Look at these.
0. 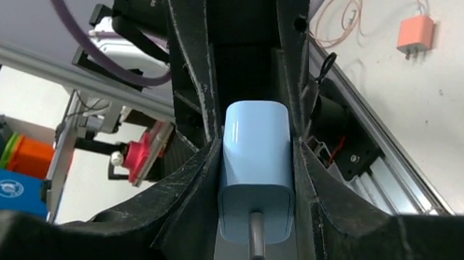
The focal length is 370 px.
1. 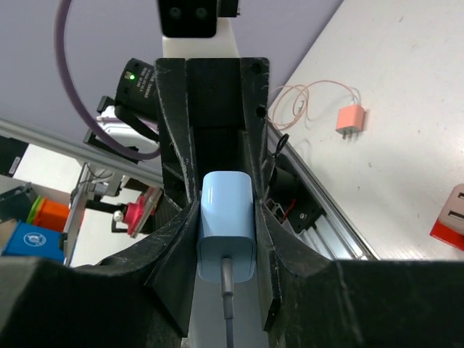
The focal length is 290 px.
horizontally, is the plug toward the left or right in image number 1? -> right
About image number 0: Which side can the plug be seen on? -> right
